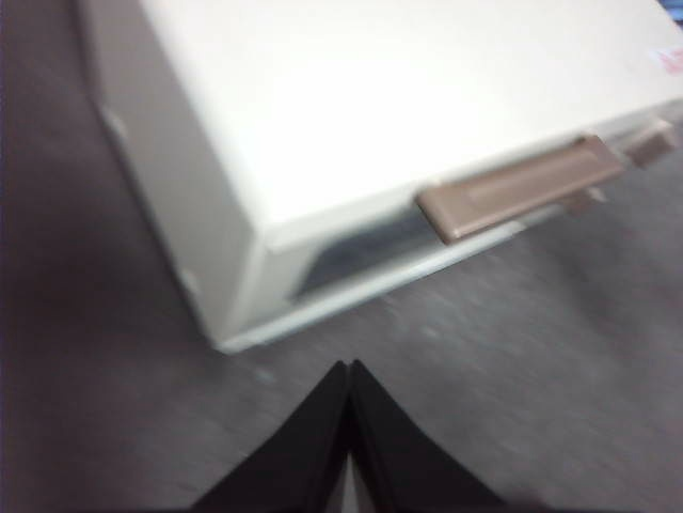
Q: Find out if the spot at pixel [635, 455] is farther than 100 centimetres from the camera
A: no
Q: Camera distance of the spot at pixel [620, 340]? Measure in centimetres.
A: approximately 47.8 centimetres
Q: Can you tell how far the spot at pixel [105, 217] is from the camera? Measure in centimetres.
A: approximately 36.2 centimetres
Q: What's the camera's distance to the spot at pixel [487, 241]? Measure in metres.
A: approximately 0.444 metres
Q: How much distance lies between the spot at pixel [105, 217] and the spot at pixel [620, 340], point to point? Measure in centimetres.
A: approximately 47.5 centimetres
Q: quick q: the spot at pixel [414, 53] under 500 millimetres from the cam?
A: yes
